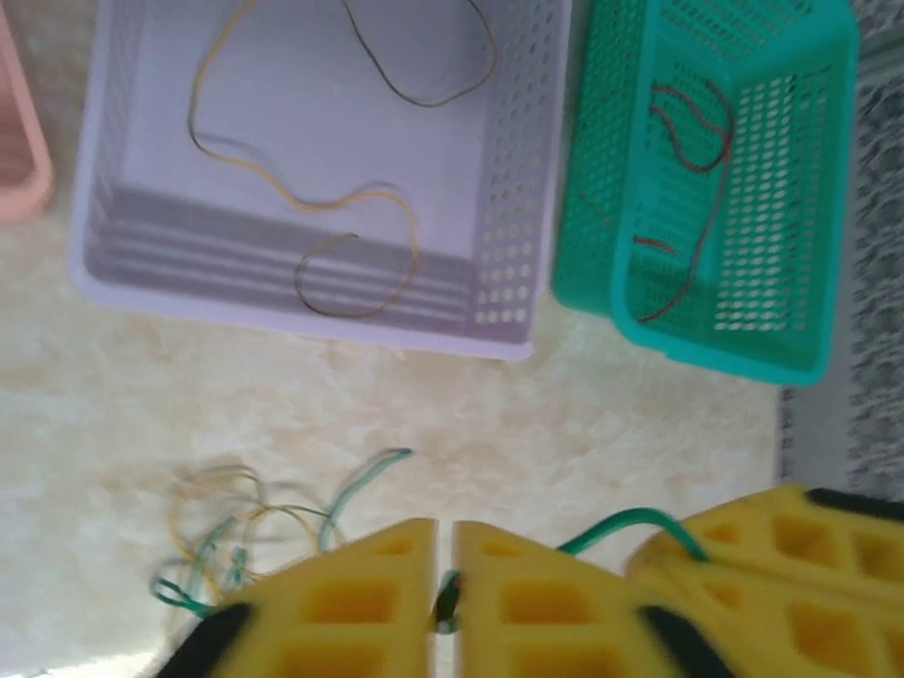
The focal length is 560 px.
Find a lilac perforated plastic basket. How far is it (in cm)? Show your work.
Position in the image: (180, 233)
Edges: (82, 139), (555, 181)
Apparent size = √((555 - 82)² + (181 - 139)²) = 475 px
Actual size ≈ 25.7 cm
Depth = focal length · actual size / apparent size = 560 · 25.7 / 475 = 30.3 cm
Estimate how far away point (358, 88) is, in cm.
37.7
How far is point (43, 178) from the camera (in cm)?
22.7
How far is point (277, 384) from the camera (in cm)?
35.5
